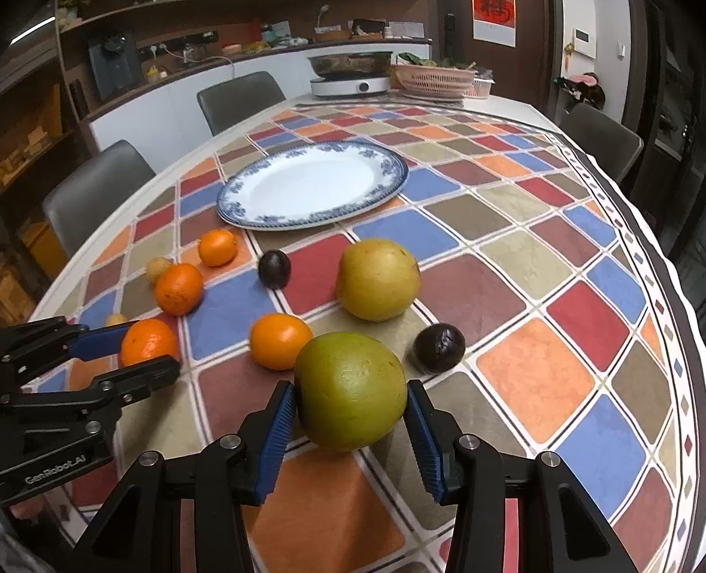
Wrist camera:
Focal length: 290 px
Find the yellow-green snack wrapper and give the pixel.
The camera can't see the yellow-green snack wrapper from here.
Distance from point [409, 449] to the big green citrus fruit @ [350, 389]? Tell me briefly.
6.2 cm
